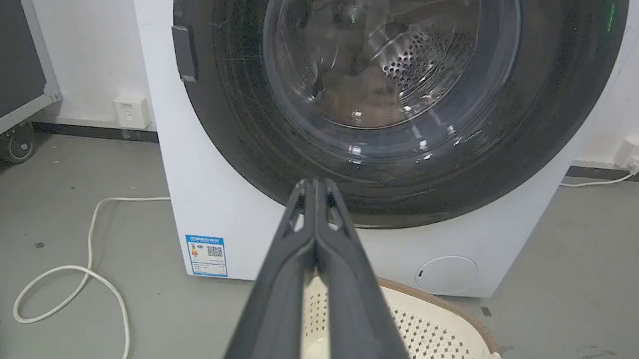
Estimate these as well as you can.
From the viewpoint of this shot, is the spot at (x=72, y=106) under 50 cm away?
(A) No
(B) Yes
Answer: (A)
For this photo, is the spot at (x=430, y=205) or the spot at (x=163, y=304) closer to the camera?
(A) the spot at (x=430, y=205)
(B) the spot at (x=163, y=304)
Answer: (A)
Straight-line distance, the spot at (x=100, y=338) to the spot at (x=72, y=58)?
(A) 86.0 cm
(B) 155.9 cm
(C) 282.6 cm
(D) 512.3 cm
Answer: (A)
